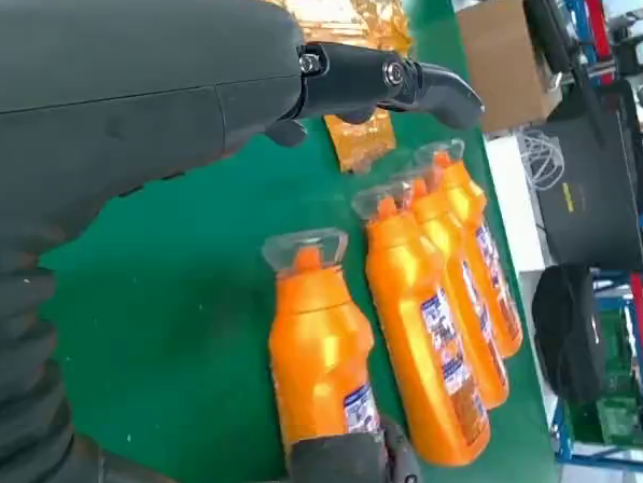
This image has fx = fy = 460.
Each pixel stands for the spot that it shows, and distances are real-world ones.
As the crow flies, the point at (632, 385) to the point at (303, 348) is 2256 mm.
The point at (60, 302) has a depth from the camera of 239 mm.
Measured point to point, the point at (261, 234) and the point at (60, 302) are 140 mm apart.
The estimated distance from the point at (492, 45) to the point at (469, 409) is 531 mm.
